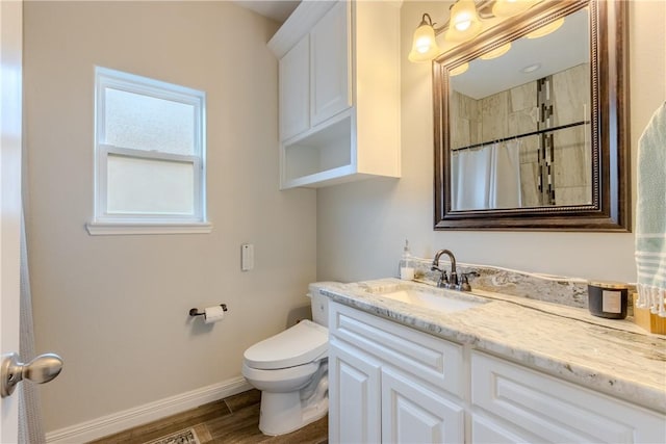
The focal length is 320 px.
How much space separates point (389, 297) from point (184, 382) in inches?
57.9

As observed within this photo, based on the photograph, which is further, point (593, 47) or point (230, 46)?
point (230, 46)

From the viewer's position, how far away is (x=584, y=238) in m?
1.12

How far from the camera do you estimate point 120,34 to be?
1.80 m

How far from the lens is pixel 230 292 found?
2129 mm

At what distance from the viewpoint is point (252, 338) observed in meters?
2.22

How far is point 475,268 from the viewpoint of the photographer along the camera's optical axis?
4.65 ft

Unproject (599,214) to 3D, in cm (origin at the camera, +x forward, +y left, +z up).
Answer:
(107, -90, 2)

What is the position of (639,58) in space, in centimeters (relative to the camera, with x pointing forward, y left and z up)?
(100, -97, 52)

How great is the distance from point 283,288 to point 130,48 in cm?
178

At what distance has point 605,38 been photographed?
1053 mm

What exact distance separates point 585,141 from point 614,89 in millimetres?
171

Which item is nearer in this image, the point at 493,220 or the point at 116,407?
the point at 493,220

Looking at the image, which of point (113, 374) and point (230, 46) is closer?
point (113, 374)

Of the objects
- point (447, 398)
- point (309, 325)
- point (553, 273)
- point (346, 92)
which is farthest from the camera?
point (309, 325)

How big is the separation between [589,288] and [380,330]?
0.69 m

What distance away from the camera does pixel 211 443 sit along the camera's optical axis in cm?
167

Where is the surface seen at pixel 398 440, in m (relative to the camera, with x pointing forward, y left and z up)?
(1.10, -0.23, -0.76)

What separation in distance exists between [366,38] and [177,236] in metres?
1.57

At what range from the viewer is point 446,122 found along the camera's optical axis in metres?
1.55

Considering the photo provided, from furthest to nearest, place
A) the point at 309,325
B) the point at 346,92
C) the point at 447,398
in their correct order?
the point at 309,325 → the point at 346,92 → the point at 447,398

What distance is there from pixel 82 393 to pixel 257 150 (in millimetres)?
1725

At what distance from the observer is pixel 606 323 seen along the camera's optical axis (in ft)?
3.07
